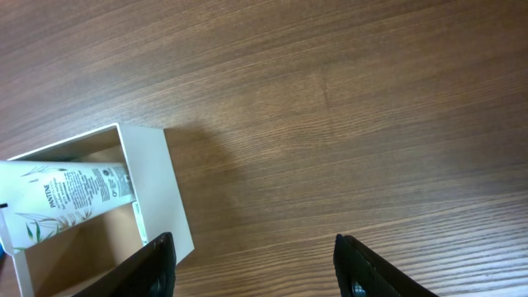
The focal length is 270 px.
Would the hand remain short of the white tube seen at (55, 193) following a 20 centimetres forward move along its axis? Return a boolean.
false
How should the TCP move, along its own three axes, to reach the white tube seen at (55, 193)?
left by 18.5 centimetres, then down by 6.5 centimetres, then forward by 12.6 centimetres
